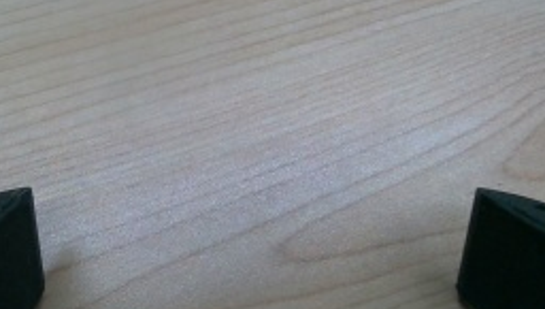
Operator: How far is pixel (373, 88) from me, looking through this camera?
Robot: about 0.129 meters
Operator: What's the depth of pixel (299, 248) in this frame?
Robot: about 0.104 meters
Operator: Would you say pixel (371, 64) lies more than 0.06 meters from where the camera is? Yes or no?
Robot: yes
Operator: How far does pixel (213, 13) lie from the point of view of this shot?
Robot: about 0.136 meters
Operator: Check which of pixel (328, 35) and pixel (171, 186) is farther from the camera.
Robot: pixel (328, 35)
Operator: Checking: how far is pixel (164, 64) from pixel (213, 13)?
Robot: about 0.023 meters
